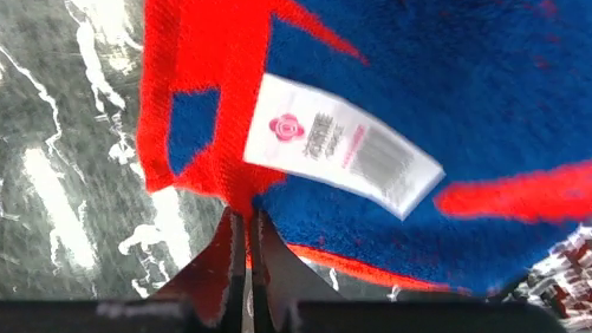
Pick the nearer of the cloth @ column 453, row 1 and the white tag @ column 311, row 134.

The cloth.

